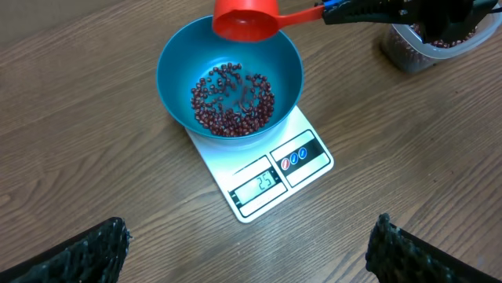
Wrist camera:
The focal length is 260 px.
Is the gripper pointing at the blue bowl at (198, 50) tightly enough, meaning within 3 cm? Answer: No.
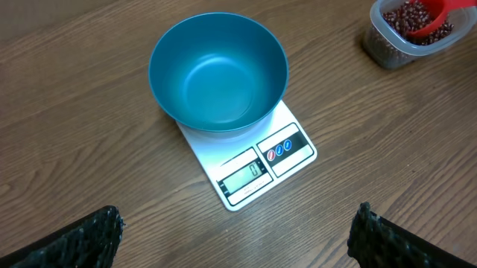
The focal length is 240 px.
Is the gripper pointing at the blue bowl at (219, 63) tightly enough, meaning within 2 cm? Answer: No.
